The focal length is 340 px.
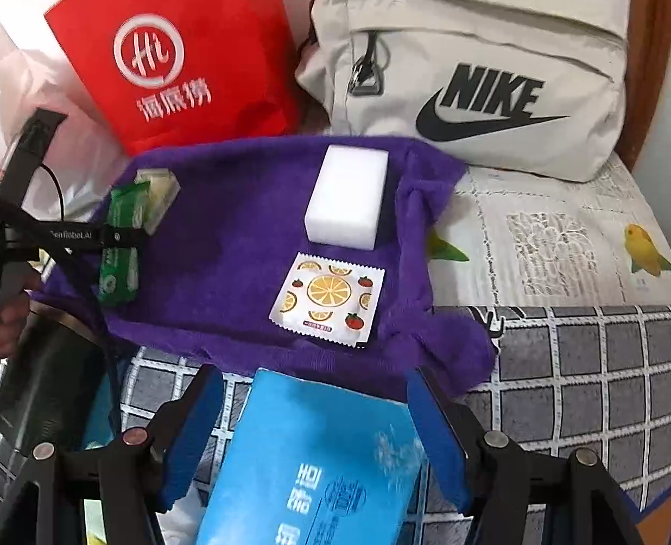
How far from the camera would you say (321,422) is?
13.2 cm

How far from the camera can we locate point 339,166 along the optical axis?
25.0 cm

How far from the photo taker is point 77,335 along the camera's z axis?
0.629 ft

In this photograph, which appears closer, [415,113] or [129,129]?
[415,113]

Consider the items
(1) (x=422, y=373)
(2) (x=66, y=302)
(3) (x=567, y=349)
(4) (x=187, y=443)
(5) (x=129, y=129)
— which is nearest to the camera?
(4) (x=187, y=443)

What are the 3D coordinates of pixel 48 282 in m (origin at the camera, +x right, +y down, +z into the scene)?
(-0.272, 0.006, 0.231)

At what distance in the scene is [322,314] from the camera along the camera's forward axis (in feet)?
0.688

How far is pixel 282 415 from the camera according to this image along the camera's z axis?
13.7 cm

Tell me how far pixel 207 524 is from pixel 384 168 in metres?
0.256

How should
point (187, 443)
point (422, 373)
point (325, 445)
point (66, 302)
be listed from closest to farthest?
point (187, 443)
point (422, 373)
point (325, 445)
point (66, 302)

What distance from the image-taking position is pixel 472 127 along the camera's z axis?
0.251 metres

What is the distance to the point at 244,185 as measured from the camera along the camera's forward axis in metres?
0.312

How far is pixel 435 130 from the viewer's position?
0.262 meters

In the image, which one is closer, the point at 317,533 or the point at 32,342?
the point at 317,533

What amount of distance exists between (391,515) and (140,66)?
1.329 feet

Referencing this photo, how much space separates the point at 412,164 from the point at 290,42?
0.711 feet

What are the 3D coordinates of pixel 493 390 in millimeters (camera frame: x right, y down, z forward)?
(96, 70, 176)

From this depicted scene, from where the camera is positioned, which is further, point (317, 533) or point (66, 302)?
point (66, 302)

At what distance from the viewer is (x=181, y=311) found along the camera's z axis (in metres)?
0.240

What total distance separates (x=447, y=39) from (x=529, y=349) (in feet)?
0.798

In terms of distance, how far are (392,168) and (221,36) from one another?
0.198m

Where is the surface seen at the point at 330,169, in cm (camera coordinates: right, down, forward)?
(-0.3, -7.9, 24.9)

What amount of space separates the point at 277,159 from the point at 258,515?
289 millimetres
